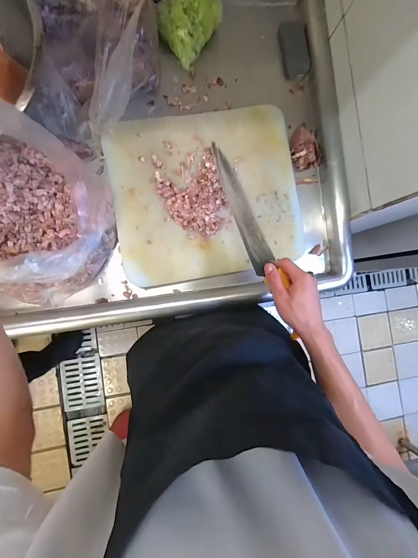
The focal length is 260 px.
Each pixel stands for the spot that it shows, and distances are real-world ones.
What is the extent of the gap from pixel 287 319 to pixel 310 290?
6.0 cm

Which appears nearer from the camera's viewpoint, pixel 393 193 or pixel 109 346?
pixel 393 193

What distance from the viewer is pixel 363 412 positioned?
0.378 metres

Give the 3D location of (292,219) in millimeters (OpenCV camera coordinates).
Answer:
(182, -129, 564)

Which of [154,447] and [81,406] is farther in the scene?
[81,406]

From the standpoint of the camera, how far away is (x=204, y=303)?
1.927ft

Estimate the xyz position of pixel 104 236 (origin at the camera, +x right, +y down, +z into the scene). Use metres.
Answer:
(-0.209, -0.084, 0.518)

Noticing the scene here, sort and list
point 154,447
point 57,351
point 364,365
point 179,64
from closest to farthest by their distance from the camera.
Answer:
1. point 154,447
2. point 179,64
3. point 57,351
4. point 364,365

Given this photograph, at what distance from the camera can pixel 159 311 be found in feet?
1.893

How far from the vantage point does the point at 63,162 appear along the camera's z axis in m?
0.466

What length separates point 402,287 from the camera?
1.461m

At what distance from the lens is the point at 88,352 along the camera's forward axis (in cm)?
132.4

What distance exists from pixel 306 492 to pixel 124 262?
463 millimetres

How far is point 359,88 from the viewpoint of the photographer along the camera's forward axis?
0.520m

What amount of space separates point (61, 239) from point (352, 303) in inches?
56.87

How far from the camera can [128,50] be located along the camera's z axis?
0.460 m

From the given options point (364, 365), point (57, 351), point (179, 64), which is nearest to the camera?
point (179, 64)

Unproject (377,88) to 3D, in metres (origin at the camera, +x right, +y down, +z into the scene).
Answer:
(0.313, -0.354, 0.482)

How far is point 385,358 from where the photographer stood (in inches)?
56.78

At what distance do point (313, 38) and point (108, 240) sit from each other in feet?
2.092

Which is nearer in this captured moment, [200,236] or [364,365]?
[200,236]

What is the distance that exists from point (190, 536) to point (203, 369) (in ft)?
0.561

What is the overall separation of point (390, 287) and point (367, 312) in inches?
7.78
